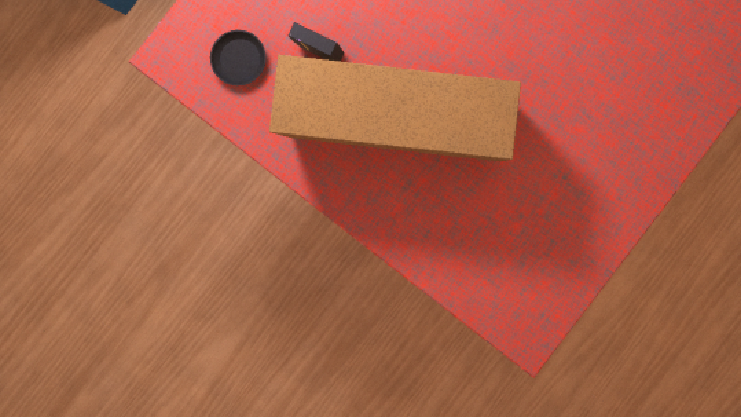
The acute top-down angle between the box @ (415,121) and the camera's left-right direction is 6°.
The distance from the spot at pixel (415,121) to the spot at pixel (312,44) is 15.8cm.
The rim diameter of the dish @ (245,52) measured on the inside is 6.4cm.
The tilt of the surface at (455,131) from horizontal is 0°.
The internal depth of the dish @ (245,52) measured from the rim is 0.9cm.
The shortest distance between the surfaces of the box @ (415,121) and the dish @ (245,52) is 4.1cm.
